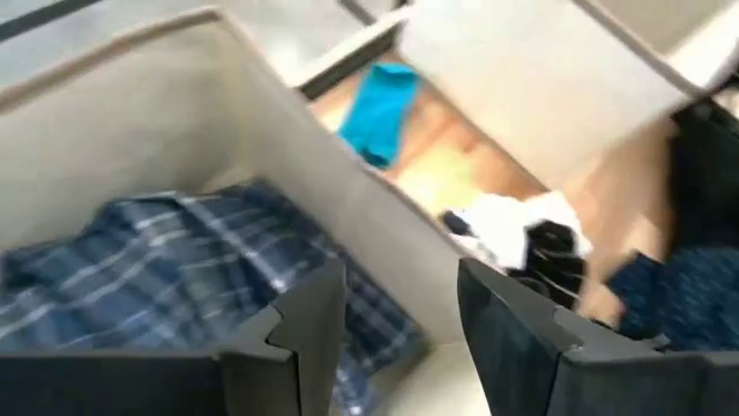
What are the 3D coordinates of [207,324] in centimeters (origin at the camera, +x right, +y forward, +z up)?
(-11.4, 25.7, -7.8)

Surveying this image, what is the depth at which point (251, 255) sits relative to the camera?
26.3 cm

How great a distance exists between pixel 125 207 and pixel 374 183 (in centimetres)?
18.9

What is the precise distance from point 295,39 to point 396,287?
1.554 meters

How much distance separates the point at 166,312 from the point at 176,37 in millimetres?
177

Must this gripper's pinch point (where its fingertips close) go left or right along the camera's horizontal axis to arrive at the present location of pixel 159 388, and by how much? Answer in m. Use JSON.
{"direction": "left", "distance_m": 0.030}

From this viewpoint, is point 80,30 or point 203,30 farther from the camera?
point 80,30

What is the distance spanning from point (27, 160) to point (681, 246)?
2.163 feet

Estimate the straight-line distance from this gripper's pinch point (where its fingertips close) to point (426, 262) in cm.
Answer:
14.4

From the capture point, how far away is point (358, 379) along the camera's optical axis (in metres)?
0.272

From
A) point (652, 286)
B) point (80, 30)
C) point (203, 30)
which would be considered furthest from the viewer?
point (80, 30)

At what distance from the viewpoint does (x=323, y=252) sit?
33.5cm

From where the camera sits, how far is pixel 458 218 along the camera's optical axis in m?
0.435

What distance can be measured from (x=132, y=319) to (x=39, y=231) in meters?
0.098

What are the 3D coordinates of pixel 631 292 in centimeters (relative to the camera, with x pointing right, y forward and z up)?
(31.3, 44.8, -9.8)

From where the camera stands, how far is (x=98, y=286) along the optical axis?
23.5cm

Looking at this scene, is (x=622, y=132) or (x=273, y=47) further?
(x=273, y=47)

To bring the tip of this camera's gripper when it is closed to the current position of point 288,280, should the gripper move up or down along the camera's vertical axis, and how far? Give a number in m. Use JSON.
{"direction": "down", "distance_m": 0.030}

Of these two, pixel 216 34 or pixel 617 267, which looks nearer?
pixel 216 34

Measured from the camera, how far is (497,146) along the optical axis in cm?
49.5

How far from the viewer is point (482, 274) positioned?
0.302ft

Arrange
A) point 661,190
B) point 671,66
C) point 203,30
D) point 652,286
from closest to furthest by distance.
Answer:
1. point 203,30
2. point 671,66
3. point 652,286
4. point 661,190

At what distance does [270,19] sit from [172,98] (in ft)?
5.177

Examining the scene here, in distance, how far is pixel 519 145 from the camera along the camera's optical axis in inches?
18.46

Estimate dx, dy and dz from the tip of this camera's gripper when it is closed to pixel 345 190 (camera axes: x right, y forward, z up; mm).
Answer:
(-29, 155, 34)

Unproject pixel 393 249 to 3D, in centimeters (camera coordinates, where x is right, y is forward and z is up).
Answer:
(1.5, 27.3, -2.7)

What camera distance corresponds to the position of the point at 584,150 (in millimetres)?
408
